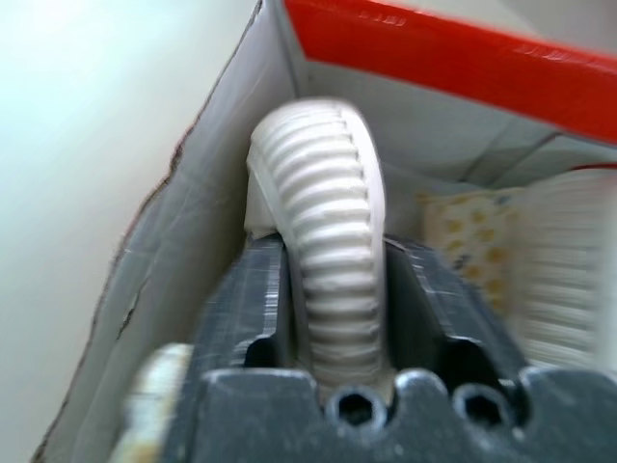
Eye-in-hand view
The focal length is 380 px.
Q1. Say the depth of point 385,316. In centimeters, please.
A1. roughly 7.8 cm

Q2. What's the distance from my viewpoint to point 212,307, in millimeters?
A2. roughly 64 mm

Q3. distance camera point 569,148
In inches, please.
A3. roughly 4.1 in

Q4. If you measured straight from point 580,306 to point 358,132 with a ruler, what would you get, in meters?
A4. roughly 0.066 m

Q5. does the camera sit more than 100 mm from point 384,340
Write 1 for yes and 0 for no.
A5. 0

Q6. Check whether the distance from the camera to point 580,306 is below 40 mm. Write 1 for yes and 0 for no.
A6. 0

